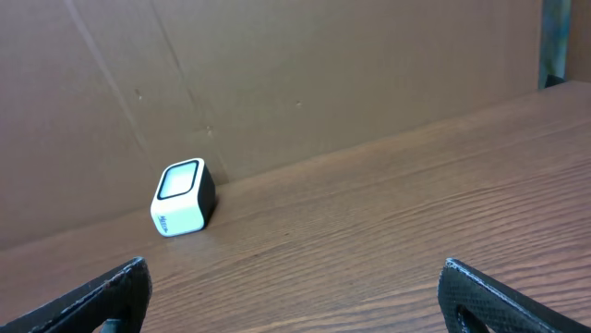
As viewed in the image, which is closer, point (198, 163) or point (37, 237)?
point (198, 163)

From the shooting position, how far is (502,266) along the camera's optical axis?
27.9 centimetres

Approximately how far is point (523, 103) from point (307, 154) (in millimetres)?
422

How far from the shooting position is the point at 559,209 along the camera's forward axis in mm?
318

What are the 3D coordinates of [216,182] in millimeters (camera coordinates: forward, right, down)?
(658, -167, 39)

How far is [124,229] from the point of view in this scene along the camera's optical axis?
23.77 inches

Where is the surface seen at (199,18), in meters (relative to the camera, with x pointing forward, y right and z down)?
(0.528, -0.164, -0.260)

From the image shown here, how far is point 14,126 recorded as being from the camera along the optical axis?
0.607m

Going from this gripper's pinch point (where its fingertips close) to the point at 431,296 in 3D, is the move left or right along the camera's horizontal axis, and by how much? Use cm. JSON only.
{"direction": "right", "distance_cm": 12.9}

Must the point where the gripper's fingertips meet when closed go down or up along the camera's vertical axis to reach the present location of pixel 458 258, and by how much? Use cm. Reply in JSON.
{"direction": "down", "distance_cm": 6.1}

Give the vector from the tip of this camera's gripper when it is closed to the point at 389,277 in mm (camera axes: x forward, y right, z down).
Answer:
(214, 100, 82)

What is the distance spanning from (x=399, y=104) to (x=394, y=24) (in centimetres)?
14.7

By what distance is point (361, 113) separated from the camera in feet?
1.970

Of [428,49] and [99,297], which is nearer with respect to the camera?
[99,297]

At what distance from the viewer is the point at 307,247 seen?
0.390m

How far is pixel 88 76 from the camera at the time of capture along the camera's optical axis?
567 millimetres

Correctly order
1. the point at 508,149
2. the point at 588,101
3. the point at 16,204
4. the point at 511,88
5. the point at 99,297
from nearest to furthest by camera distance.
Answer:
the point at 99,297 < the point at 508,149 < the point at 588,101 < the point at 511,88 < the point at 16,204

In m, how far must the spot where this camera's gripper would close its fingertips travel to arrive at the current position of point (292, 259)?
0.295

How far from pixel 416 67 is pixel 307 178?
294 mm

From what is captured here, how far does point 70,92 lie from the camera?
0.580 meters

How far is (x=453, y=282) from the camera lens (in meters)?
0.086

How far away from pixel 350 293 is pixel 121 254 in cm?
41.7

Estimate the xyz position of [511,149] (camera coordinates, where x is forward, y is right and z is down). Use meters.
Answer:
(0.442, 0.326, -0.023)

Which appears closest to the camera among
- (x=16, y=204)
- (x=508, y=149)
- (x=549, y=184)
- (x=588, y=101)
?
(x=549, y=184)

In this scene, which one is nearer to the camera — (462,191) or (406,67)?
(462,191)

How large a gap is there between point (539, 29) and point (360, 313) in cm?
60.5

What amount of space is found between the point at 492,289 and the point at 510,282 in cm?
25.4
